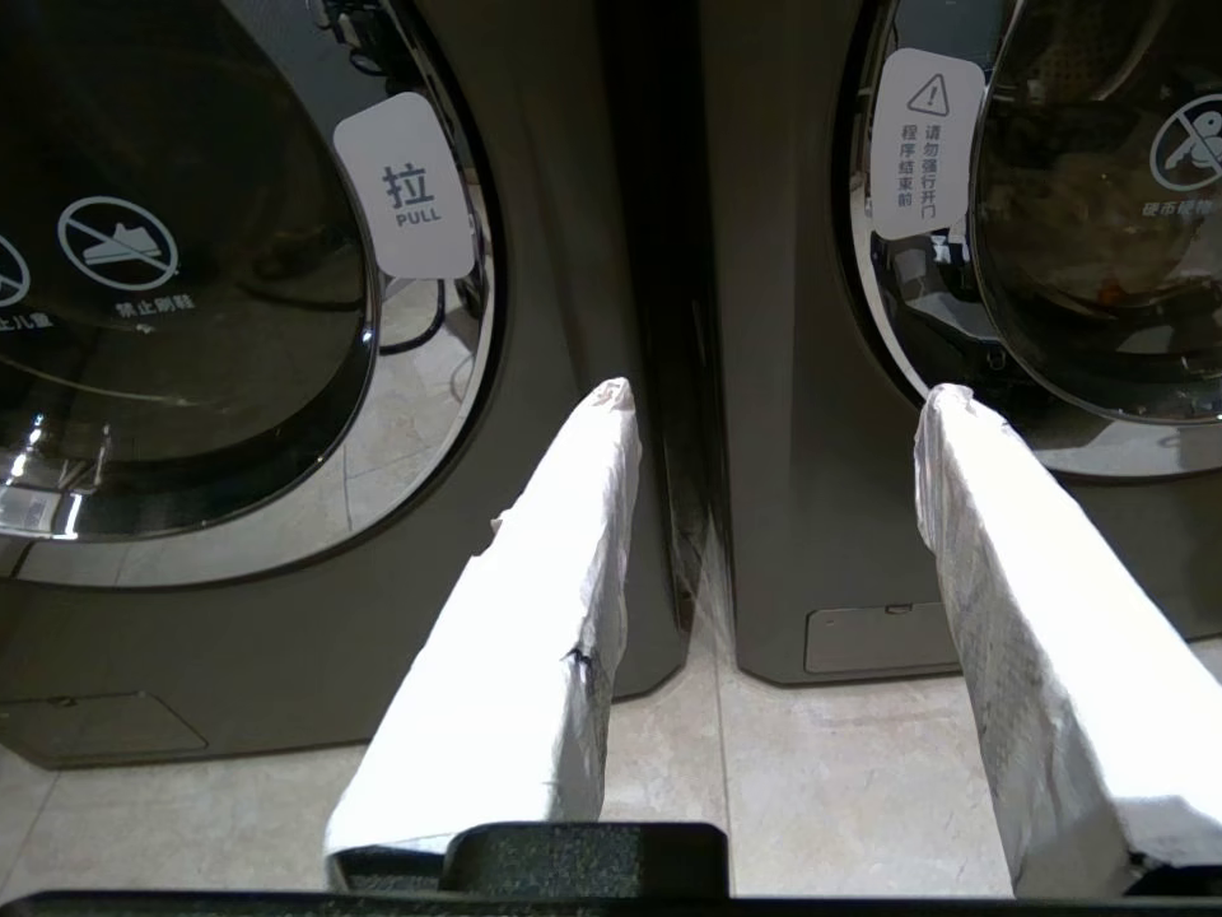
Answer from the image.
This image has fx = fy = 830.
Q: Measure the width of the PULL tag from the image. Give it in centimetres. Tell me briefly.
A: Approximately 5.3 cm.
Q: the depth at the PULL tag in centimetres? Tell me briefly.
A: Depth: 41.9 cm.
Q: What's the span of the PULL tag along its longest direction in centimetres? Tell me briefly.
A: Looks like 9.4 cm.
